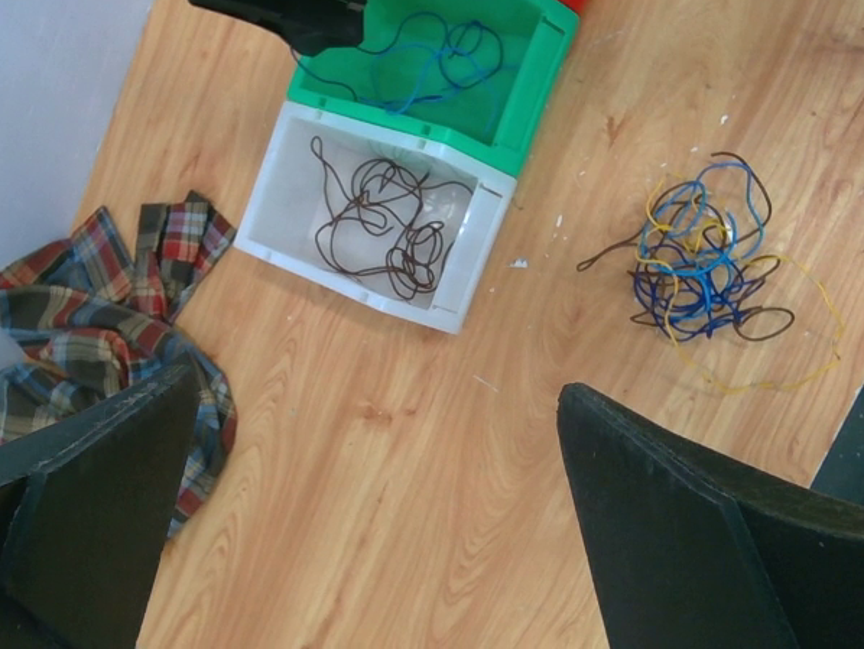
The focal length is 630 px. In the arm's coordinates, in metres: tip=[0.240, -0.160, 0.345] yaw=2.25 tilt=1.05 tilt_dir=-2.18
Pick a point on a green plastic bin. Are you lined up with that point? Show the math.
Green plastic bin: at (483, 122)
Spot straight below the gripper: (590, 385)
Offset right in the picture ≈ -0.073 m
Offset up in the picture ≈ 0.203 m
Picture right, in the arm's axes = (cos(yaw), sin(yaw)) = (cos(2.25), sin(2.25)) = (-0.628, 0.778)
Picture up, in the arm's axes = (-sin(yaw), cos(yaw)) = (-0.778, -0.628)
Move = offset right × picture right + offset up × picture up = -0.073 × (-0.628, 0.778) + 0.203 × (-0.778, -0.628) = (-0.112, -0.184) m
Goal = tip + move = (0.240, -0.160) + (-0.112, -0.184) = (0.128, -0.344) m
Distance to move = √((-0.112)² + (-0.184)²) = 0.215 m
Lined up (within 0.02 m)? 0.215 ≥ 0.02, so no
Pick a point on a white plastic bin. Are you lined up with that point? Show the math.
White plastic bin: at (288, 211)
Spot straight below the gripper: (590, 385)
Offset right in the picture ≈ -0.229 m
Offset up in the picture ≈ 0.138 m
Picture right, in the arm's axes = (cos(yaw), sin(yaw)) = (cos(2.25), sin(2.25)) = (-0.628, 0.778)
Picture up, in the arm's axes = (-sin(yaw), cos(yaw)) = (-0.778, -0.628)
Move = offset right × picture right + offset up × picture up = -0.229 × (-0.628, 0.778) + 0.138 × (-0.778, -0.628) = (0.036, -0.265) m
Goal = tip + move = (0.240, -0.160) + (0.036, -0.265) = (0.276, -0.425) m
Distance to move = √(0.036² + (-0.265)²) = 0.267 m
Lined up (within 0.02 m)? 0.267 ≥ 0.02, so no
